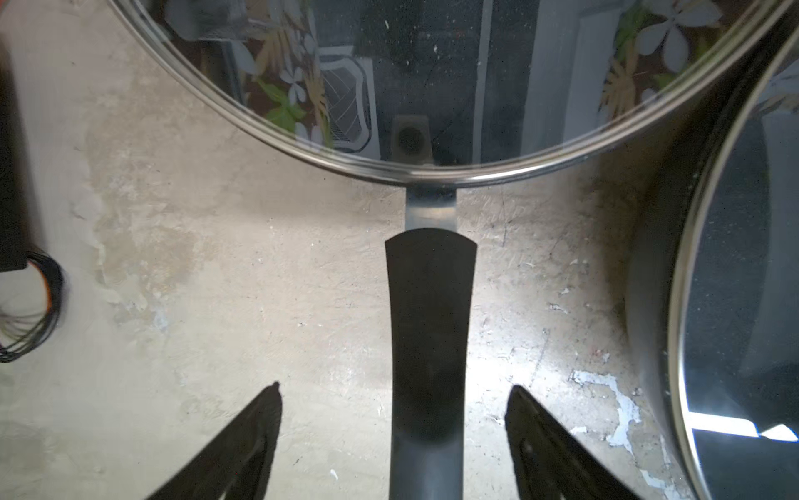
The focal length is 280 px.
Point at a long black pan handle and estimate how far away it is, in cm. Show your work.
Pixel: (428, 256)
Edge pixels: (393, 363), (465, 363)
Apparent span = 465 - 393 = 72 px
Physical span ≈ 2.8 cm
Depth = focal length × physical span / apparent span = 280 × 2.8 / 72 = 10.9 cm
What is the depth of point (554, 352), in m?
0.20
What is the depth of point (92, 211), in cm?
20.6
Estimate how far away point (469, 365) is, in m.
0.20
